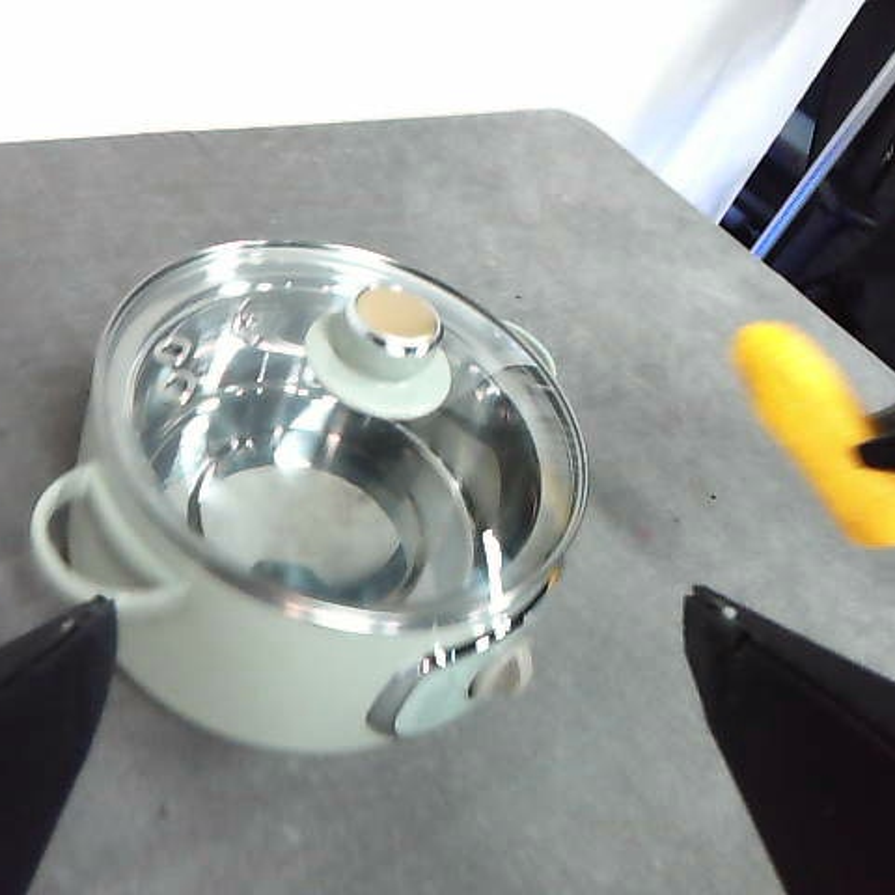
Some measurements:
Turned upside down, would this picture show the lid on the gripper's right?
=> yes
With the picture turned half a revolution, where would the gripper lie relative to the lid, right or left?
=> left
